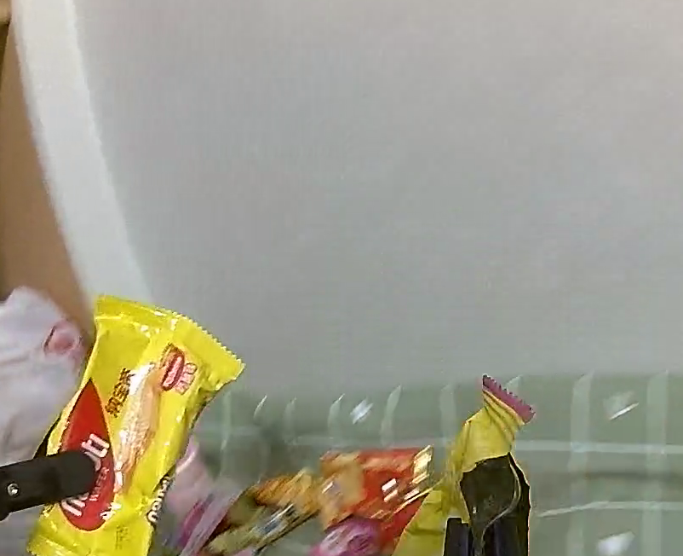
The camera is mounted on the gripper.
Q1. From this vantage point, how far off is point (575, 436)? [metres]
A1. about 0.274 metres

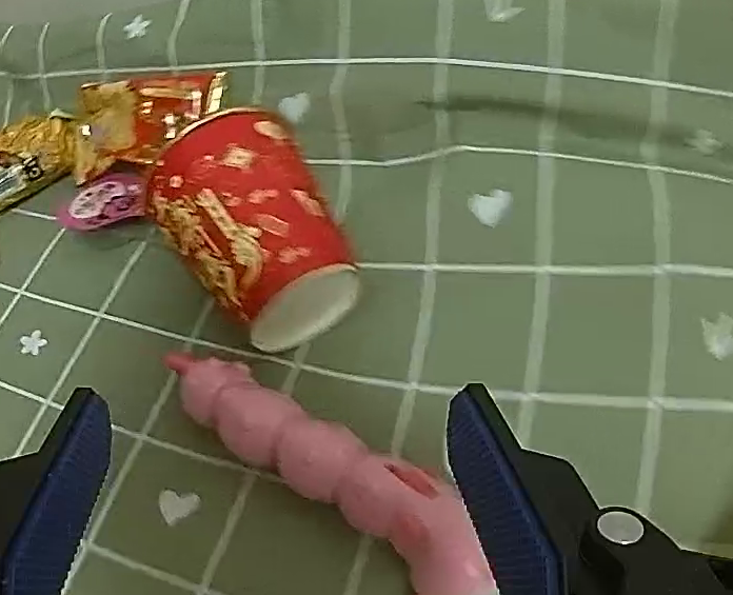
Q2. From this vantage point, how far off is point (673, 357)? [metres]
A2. about 0.217 metres

